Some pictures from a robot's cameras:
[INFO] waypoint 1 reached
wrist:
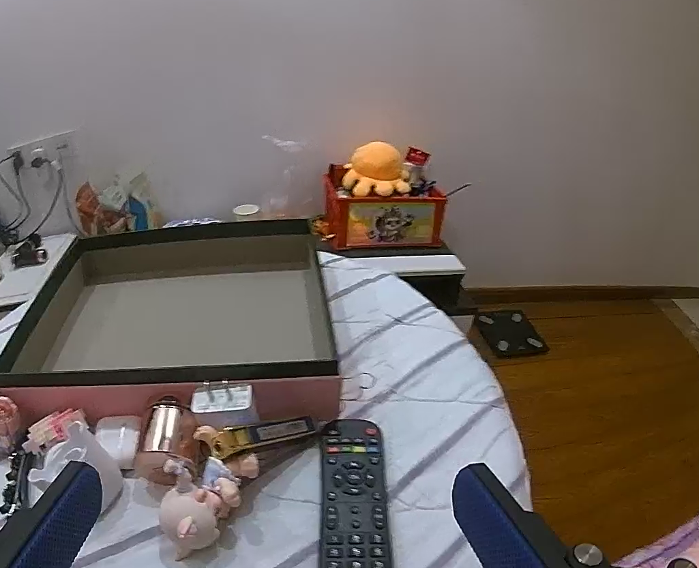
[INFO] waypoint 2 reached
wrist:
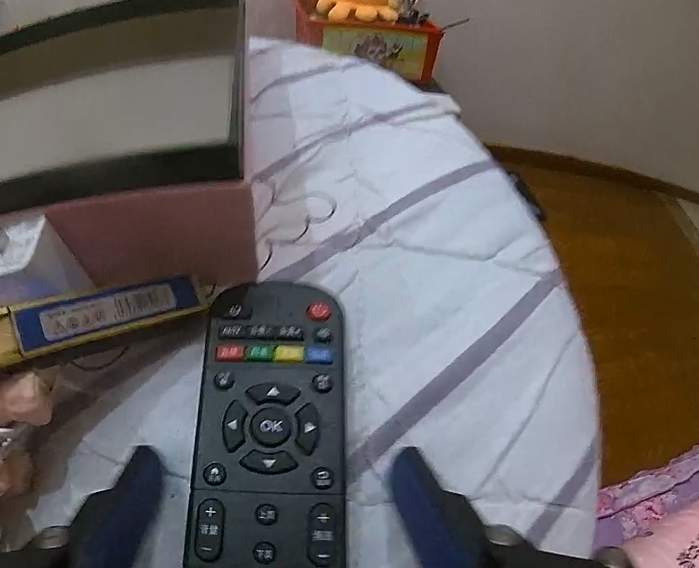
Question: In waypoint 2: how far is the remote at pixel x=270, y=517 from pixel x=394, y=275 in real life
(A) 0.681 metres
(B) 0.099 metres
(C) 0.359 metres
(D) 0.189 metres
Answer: B

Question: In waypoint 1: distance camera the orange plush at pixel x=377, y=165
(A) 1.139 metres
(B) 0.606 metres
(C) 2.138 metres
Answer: A

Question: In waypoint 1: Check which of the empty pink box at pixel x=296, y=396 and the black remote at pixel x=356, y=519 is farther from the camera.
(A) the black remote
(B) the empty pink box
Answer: B

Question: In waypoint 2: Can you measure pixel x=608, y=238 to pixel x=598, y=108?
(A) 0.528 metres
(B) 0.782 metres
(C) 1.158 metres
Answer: A

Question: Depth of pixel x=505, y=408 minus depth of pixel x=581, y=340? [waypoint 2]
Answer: -0.028 metres

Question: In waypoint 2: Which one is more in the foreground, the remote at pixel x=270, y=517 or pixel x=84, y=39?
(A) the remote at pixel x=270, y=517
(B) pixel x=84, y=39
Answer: A

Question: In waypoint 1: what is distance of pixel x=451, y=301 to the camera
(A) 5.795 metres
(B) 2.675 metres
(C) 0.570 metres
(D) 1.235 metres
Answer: D

